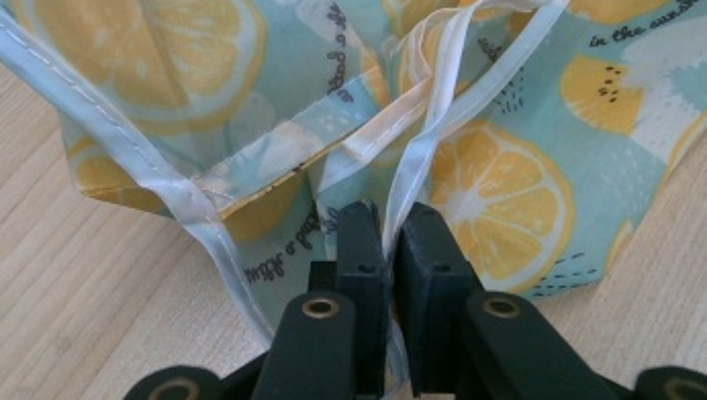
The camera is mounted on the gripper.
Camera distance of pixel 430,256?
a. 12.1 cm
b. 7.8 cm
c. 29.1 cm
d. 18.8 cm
b.
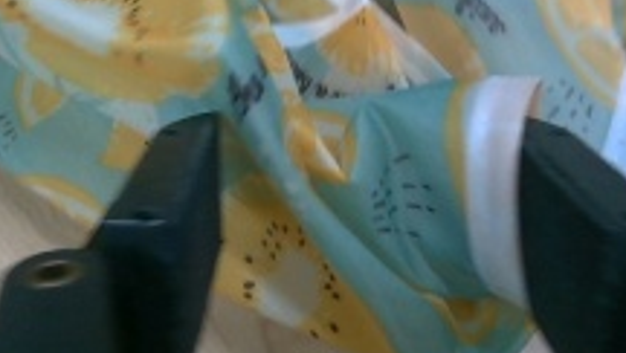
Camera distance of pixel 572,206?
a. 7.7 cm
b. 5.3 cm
a.
